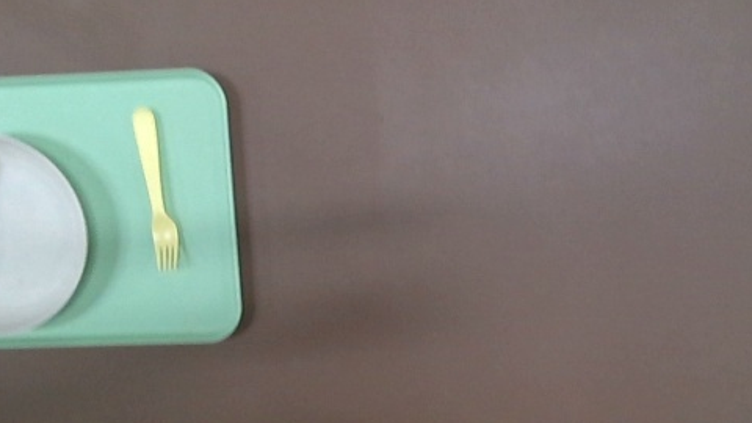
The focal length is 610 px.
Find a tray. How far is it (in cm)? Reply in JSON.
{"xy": [207, 234], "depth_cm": 59.4}
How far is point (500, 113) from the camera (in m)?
0.576
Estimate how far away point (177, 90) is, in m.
0.580
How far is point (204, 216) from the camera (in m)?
0.593
